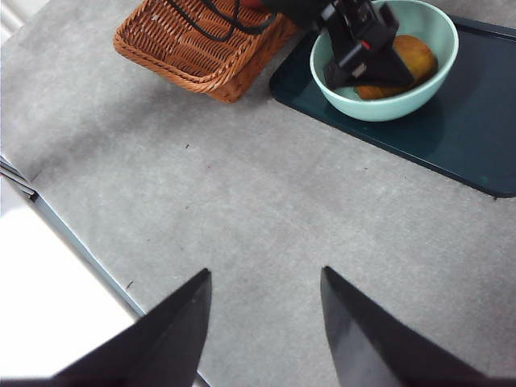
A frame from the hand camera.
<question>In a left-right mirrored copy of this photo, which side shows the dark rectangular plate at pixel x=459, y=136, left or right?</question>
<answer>left</answer>
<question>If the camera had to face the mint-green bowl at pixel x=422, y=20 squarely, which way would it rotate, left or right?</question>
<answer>right</answer>
